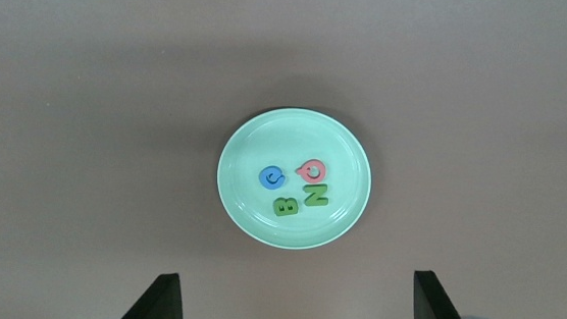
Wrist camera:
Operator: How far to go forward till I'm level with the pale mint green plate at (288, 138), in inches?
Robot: Around 14.0 in forward.
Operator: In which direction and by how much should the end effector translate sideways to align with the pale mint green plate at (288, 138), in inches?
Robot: About 1.3 in left, I think.
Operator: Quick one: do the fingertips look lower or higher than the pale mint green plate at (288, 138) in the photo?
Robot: In the photo, the fingertips appear lower than the pale mint green plate at (288, 138).
